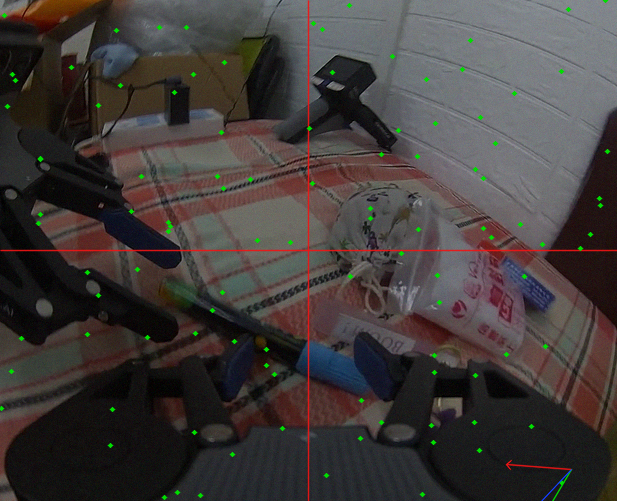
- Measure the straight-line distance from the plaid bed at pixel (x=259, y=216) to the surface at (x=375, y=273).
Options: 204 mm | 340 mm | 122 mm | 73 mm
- 122 mm
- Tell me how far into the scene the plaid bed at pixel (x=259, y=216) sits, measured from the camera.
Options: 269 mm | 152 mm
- 269 mm
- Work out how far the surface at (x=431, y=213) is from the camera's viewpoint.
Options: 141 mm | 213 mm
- 213 mm
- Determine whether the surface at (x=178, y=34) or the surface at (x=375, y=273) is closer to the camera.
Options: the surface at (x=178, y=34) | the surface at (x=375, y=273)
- the surface at (x=375, y=273)
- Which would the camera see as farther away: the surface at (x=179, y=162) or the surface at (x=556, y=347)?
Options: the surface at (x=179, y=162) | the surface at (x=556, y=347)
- the surface at (x=179, y=162)
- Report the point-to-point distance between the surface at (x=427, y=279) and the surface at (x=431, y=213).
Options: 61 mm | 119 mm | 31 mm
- 61 mm
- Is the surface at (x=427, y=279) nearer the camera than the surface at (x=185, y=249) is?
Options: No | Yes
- Yes
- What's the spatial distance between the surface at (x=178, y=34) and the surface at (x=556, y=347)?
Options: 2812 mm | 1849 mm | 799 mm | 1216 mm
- 799 mm
